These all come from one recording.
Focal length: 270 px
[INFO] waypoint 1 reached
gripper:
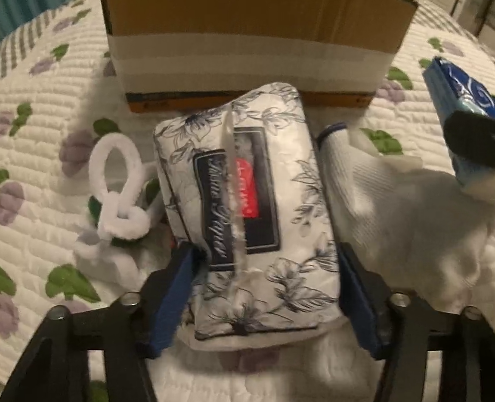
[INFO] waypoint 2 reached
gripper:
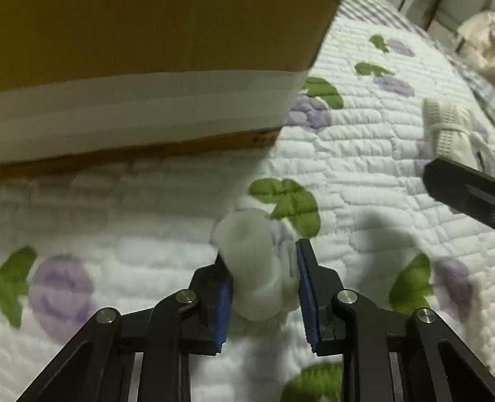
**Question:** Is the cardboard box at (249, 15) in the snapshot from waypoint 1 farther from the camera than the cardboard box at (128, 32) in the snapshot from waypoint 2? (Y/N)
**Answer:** Y

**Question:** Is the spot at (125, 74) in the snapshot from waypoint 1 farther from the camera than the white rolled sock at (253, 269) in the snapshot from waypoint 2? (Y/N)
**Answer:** Y

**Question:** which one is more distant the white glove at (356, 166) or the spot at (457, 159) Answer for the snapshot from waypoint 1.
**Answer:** The white glove at (356, 166)

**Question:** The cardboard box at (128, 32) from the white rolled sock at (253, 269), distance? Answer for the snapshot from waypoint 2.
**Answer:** About 99 mm

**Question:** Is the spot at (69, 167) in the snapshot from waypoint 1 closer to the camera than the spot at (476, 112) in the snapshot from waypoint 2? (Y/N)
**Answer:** Y

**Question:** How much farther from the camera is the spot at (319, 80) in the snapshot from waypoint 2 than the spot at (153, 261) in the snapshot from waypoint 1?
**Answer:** 55 mm

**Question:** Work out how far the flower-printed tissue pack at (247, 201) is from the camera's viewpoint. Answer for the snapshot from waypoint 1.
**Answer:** About 102 mm

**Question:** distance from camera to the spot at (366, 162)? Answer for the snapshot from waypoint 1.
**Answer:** About 136 mm

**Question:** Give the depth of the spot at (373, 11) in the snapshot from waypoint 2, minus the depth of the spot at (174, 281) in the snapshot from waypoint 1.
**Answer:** 226 mm

